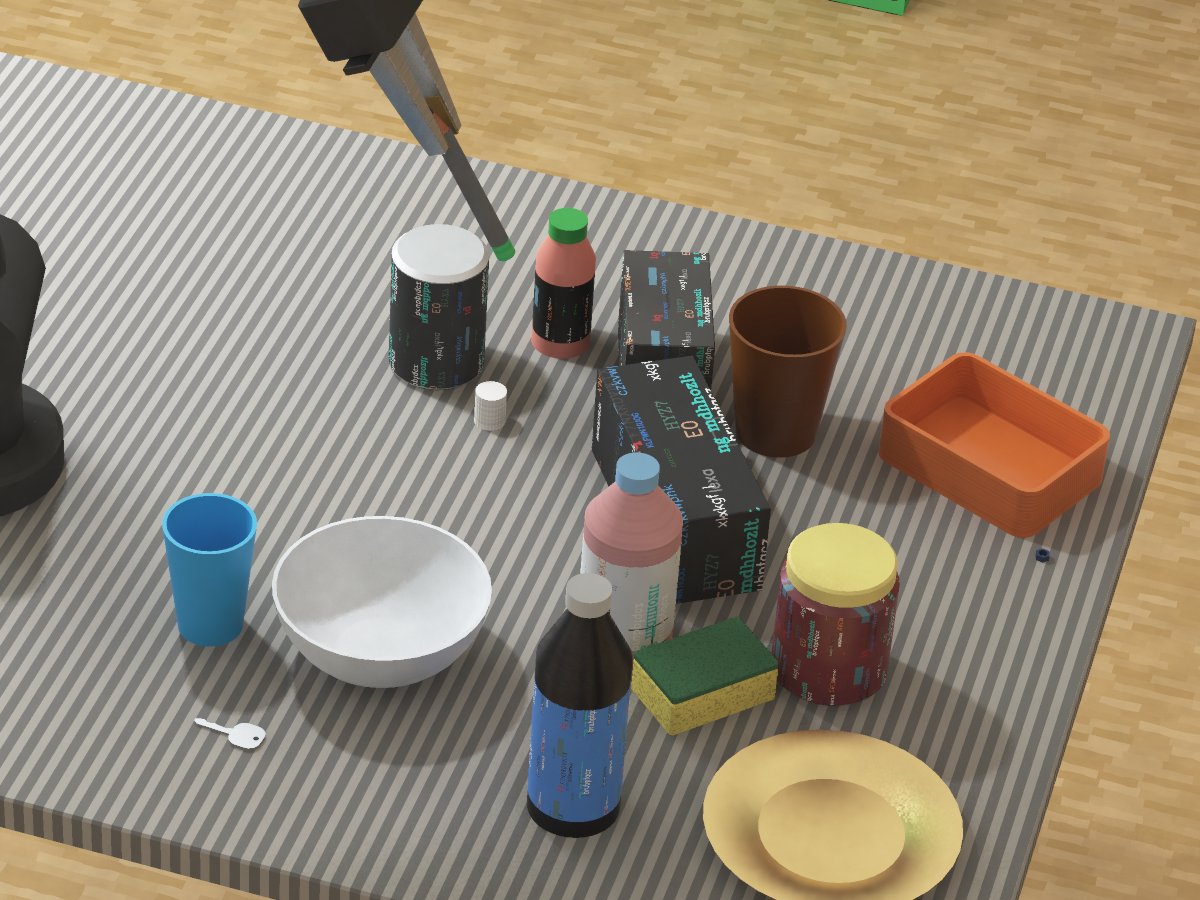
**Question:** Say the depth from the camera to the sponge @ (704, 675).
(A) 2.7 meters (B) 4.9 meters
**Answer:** A

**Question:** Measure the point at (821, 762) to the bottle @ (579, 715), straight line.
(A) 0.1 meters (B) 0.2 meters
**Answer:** B

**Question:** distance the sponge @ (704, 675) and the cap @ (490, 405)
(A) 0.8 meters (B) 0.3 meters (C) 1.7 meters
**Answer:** B

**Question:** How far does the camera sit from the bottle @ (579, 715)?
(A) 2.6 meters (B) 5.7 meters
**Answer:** A

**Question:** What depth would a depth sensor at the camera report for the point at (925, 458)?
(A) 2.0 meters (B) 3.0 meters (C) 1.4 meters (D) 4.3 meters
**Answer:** B

